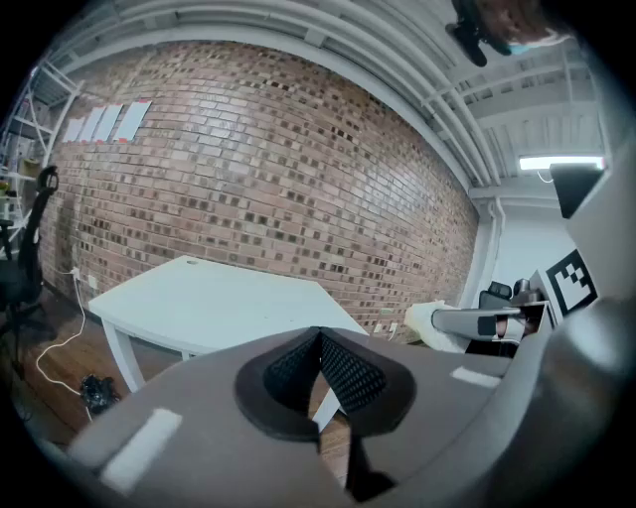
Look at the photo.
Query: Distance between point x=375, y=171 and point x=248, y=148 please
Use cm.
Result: 86.4 centimetres
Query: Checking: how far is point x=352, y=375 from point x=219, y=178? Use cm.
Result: 94.0 centimetres
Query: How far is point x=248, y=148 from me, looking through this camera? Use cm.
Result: 69.0 centimetres
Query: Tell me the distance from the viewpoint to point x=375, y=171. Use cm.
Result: 98.9 centimetres
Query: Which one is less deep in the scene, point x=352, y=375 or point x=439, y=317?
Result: point x=352, y=375
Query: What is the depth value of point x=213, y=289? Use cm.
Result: 46.0 centimetres
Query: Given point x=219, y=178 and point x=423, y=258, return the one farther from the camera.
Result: point x=423, y=258
